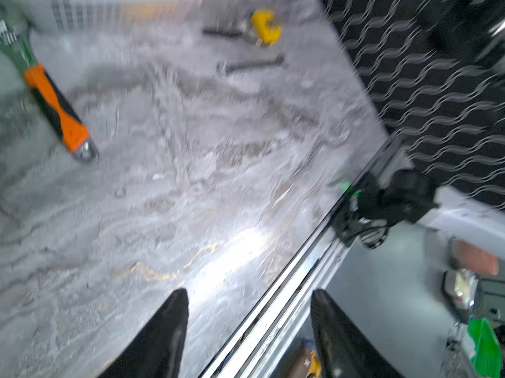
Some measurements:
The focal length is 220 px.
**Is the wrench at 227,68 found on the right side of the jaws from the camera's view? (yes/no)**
no

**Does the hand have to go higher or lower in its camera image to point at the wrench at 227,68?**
Should be up.

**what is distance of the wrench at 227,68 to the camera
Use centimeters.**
40.4 cm from the camera.

